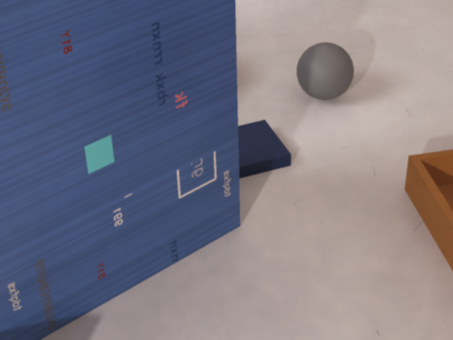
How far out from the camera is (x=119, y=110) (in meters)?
0.447

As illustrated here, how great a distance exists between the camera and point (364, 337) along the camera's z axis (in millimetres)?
482

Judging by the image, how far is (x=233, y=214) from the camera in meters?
0.547

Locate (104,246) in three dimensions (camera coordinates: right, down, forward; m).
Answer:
(-0.066, 0.041, 0.484)

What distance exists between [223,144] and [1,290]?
0.486 ft

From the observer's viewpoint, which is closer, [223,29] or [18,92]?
[18,92]

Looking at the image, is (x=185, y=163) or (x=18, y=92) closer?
(x=18, y=92)

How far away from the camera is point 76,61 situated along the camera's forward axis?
415mm

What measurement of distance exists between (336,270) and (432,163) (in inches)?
4.01

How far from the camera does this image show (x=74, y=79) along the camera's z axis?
1.375ft

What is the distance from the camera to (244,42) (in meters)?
0.748

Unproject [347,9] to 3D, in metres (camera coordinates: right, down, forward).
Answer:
(0.108, -0.143, 0.791)

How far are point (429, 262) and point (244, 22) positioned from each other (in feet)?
1.072

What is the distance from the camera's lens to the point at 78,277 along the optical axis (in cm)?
48.2

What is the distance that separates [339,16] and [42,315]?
1.378 feet

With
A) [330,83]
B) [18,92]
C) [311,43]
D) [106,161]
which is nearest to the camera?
[18,92]

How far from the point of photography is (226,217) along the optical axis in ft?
1.783

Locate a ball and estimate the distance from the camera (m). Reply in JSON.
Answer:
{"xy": [325, 71], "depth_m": 0.644}
